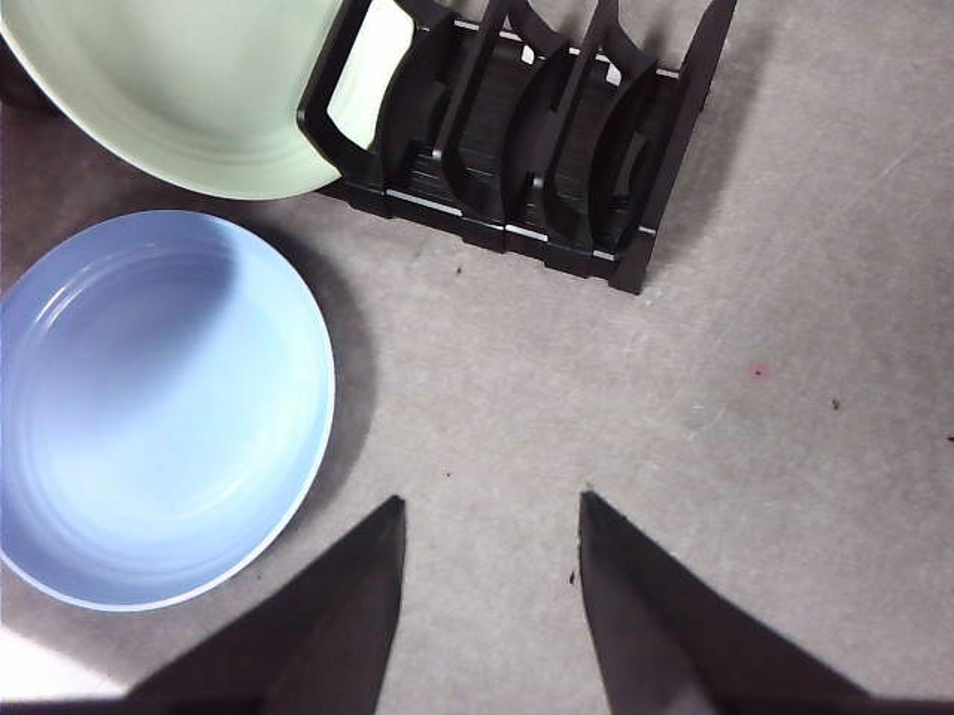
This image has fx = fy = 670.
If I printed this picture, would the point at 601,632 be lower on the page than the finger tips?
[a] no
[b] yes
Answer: [b] yes
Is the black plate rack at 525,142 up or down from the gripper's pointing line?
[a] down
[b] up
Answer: [b] up
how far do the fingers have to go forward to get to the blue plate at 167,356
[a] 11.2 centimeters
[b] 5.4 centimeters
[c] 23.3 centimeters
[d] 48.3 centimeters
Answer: [c] 23.3 centimeters
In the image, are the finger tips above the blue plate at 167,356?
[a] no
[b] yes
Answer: [a] no
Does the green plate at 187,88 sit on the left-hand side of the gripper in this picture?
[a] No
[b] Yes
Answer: [b] Yes
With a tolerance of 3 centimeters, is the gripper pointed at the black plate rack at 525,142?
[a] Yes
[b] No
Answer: [b] No
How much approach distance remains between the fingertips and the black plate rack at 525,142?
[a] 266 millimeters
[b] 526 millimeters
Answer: [a] 266 millimeters
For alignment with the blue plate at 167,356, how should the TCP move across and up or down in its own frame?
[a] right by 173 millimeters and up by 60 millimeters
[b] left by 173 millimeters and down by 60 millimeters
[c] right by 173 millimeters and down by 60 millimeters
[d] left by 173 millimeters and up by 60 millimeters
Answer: [b] left by 173 millimeters and down by 60 millimeters
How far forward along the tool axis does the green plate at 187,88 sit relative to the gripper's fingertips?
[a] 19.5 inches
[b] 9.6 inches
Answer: [b] 9.6 inches
